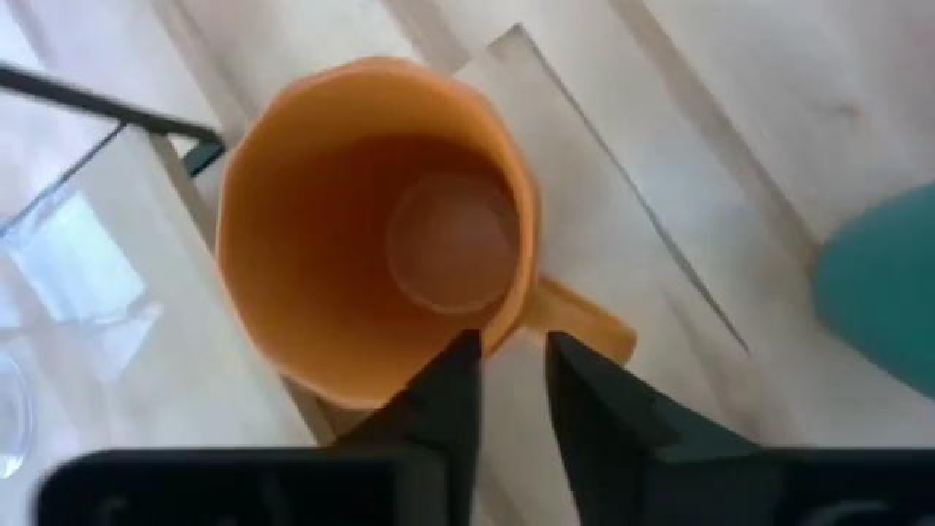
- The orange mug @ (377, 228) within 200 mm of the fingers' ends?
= yes
